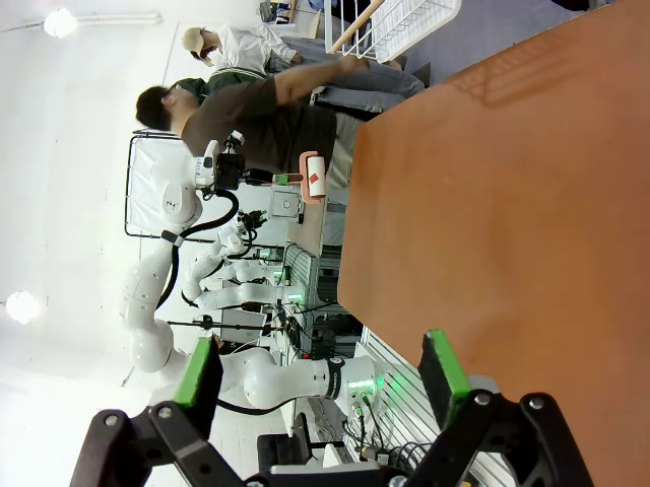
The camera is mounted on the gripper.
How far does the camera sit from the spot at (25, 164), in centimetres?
252.1 centimetres
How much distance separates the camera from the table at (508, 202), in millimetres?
523 millimetres
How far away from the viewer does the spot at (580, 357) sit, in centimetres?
35.3 centimetres
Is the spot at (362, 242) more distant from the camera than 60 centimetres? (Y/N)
Y
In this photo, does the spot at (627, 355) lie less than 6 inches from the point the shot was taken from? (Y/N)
N
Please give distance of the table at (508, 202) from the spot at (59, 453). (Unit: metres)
3.218 metres
